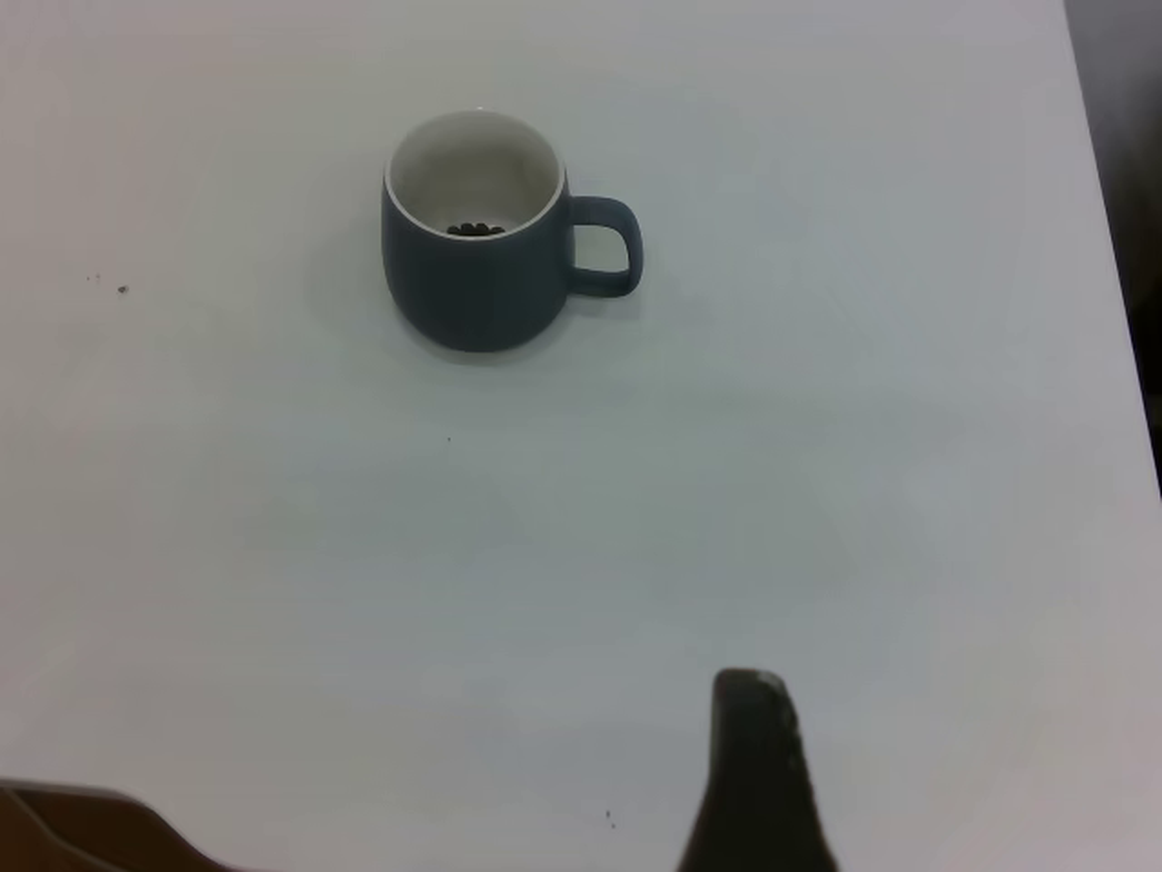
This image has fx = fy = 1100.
Prompt: What's the grasp width for the cup?
Response: 4.1 in

